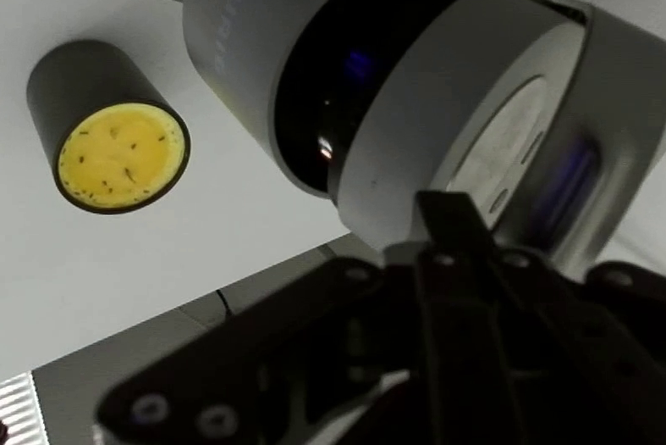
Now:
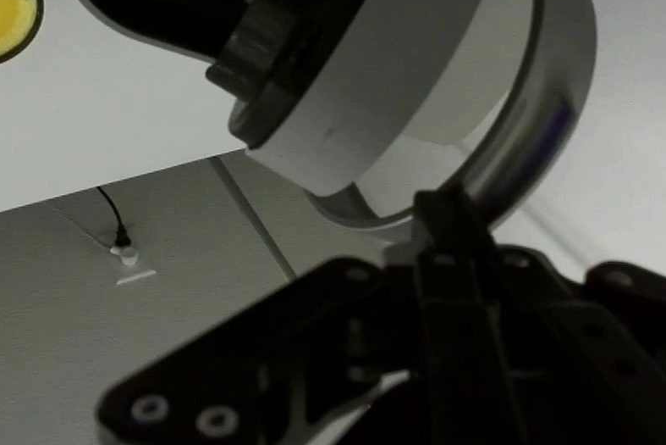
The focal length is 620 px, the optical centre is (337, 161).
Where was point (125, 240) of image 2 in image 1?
hidden
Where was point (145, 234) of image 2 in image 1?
hidden
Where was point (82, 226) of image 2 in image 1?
[197, 319]
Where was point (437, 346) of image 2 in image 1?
on the gripper
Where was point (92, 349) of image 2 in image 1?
hidden
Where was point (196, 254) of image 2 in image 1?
hidden
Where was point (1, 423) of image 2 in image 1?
out of view
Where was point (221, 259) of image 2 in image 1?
hidden
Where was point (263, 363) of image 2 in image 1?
on the gripper
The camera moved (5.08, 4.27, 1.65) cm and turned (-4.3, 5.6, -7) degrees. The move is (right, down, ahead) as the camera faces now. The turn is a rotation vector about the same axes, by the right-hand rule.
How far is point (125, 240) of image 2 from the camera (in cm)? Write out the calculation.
In image 1: hidden, so can't triangulate
Estimated depth ~ 113.0 cm
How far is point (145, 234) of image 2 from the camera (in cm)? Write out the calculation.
In image 1: hidden, so can't triangulate
Estimated depth ~ 115.0 cm
